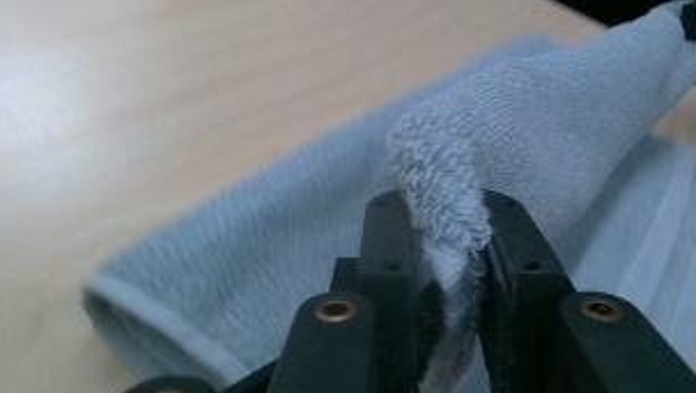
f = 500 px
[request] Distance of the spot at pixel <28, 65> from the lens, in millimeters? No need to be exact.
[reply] 287 mm
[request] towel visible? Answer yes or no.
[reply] yes
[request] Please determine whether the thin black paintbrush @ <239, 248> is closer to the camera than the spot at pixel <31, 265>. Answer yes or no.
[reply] This image doesn't seem to have a thin black paintbrush in it.
